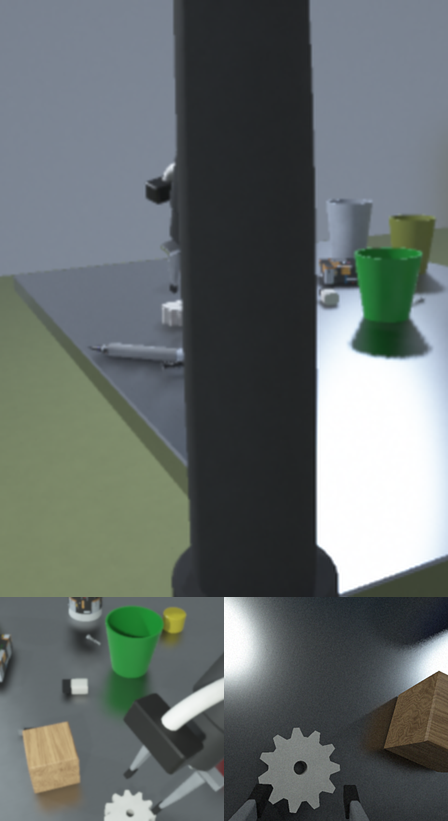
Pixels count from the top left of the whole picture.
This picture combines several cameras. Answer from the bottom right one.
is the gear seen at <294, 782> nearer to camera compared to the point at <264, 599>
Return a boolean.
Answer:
True
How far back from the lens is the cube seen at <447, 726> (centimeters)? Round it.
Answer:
13 centimeters.
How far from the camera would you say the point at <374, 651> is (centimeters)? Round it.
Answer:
20 centimeters.
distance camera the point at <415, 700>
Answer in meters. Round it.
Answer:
0.16 meters.
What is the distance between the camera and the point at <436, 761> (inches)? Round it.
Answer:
6 inches.
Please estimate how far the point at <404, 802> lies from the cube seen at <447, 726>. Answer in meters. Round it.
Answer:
0.08 meters.
